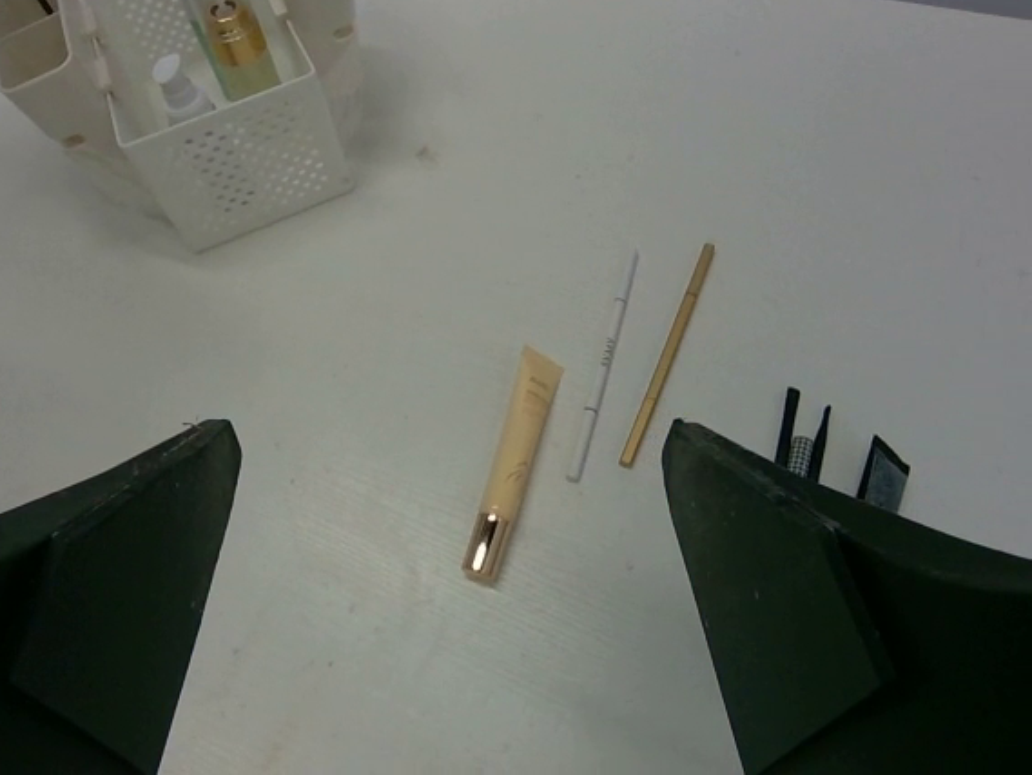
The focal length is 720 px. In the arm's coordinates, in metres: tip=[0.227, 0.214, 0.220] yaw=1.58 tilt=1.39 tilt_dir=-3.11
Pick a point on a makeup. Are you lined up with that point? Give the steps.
Makeup: pixel (537, 376)
Spot straight below the gripper: (504, 619)
Error right in the picture ≈ 0.022 m
Error up in the picture ≈ 0.122 m
Picture right, in the arm's axes = (cos(yaw), sin(yaw)) = (cos(1.58), sin(1.58)) = (-0.009, 1.000)
Picture up, in the arm's axes = (-sin(yaw), cos(yaw)) = (-1.000, -0.009)
Move = error right × picture right + error up × picture up = 0.022 × (-0.009, 1.000) + 0.122 × (-1.000, -0.009) = (-0.122, 0.021) m
Target = tip + move = (0.227, 0.214) + (-0.122, 0.021) = (0.105, 0.235) m
Length of the move = √((-0.122)² + 0.021²) = 0.124 m
Lined up (within 0.02 m)? 0.124 ≥ 0.02, so no
